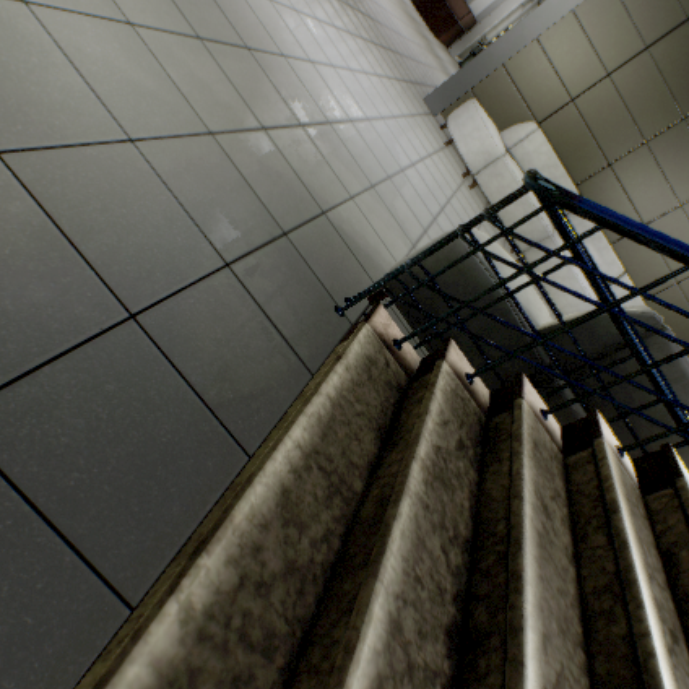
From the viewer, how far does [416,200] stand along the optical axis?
4.32 metres

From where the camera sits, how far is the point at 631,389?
7.68 ft

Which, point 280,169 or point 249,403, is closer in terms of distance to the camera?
point 249,403

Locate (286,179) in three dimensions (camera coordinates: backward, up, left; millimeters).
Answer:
(-2540, 802, 275)

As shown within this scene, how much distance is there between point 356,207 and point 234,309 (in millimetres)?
1605

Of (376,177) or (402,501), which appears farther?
(376,177)

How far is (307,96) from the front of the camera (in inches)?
133

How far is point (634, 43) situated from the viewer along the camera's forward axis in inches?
248

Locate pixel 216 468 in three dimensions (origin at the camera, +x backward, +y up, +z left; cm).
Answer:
(-138, -32, 33)

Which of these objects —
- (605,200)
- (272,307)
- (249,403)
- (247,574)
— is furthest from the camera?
(605,200)

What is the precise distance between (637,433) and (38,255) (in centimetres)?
250

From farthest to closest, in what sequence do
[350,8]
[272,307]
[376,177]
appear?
[350,8]
[376,177]
[272,307]

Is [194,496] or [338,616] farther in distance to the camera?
[194,496]

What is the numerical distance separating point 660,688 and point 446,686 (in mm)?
478

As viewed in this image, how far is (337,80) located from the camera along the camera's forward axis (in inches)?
163

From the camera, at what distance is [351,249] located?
2.76 meters

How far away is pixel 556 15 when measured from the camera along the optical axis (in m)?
6.41

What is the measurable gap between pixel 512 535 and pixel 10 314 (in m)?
1.32

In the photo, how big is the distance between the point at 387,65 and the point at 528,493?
6.18m

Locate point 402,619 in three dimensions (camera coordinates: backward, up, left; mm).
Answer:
(-1102, -583, -124)

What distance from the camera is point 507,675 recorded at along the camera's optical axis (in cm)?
104

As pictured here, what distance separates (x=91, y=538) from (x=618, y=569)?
1372 millimetres

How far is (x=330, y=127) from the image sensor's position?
345cm
